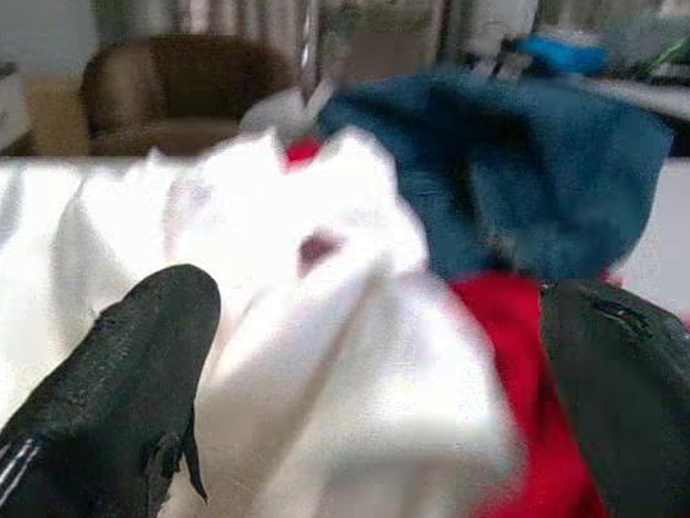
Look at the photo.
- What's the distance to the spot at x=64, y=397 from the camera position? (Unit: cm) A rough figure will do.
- 6cm
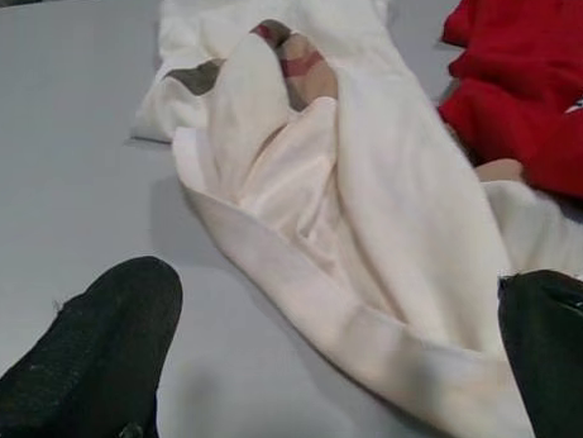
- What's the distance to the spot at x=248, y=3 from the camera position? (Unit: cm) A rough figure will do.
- 53cm
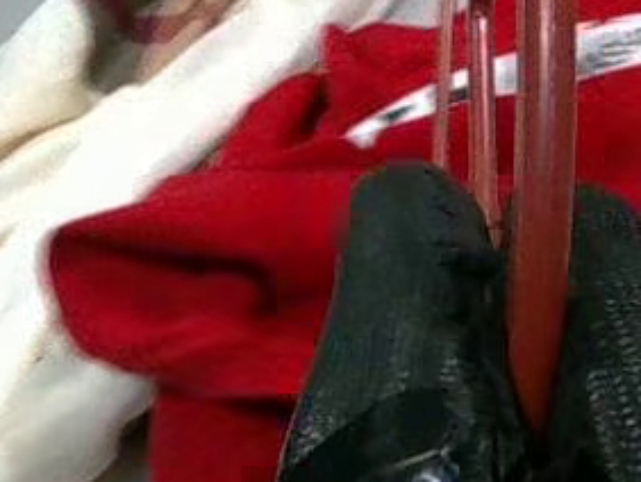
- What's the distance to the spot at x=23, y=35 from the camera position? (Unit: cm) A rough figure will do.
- 40cm
